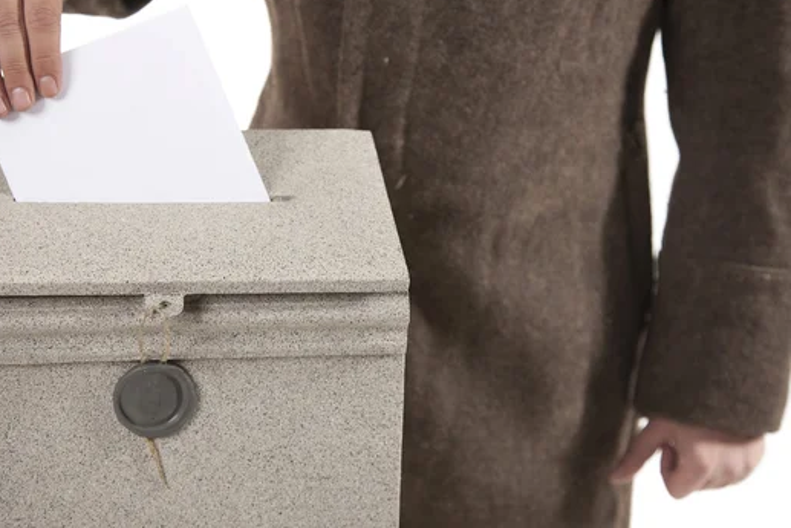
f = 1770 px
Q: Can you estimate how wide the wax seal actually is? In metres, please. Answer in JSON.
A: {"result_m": 0.050}
